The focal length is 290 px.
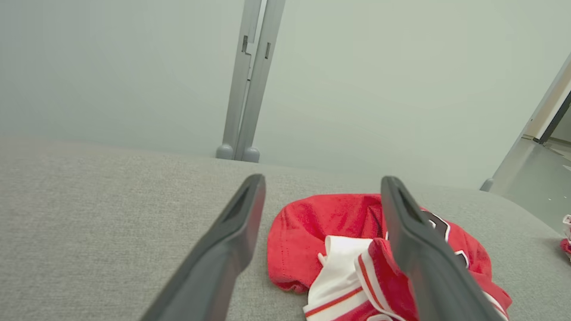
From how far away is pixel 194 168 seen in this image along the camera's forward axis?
0.378 meters

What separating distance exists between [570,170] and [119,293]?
3.912m

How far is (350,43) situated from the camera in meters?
0.688

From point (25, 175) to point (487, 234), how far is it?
0.571 m

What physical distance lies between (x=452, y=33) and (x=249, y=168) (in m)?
0.677

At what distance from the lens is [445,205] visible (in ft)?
1.521

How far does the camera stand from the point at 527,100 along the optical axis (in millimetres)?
903

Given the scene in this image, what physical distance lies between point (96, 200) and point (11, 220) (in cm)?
6.1

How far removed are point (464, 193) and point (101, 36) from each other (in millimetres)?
762

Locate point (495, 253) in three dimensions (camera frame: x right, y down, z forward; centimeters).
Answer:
(28.5, 12.6, 36.2)

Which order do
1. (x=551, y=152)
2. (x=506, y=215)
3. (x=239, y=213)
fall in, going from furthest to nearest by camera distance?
(x=551, y=152), (x=506, y=215), (x=239, y=213)

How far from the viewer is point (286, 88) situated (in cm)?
71.0

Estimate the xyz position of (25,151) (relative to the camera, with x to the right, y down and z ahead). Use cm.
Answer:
(-28.2, -1.0, 33.4)

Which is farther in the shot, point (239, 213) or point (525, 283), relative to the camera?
point (525, 283)

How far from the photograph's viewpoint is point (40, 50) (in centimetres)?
57.3

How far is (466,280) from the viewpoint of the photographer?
60mm

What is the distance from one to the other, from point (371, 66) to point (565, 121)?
4520 mm

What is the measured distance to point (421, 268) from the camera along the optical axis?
0.222 ft

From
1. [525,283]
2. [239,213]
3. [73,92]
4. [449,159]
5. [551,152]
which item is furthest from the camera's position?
[551,152]

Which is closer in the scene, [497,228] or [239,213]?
[239,213]

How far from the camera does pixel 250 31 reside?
0.633m

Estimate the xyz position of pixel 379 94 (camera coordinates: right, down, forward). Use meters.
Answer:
(0.254, -0.179, 0.771)

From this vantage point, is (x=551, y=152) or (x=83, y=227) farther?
(x=551, y=152)
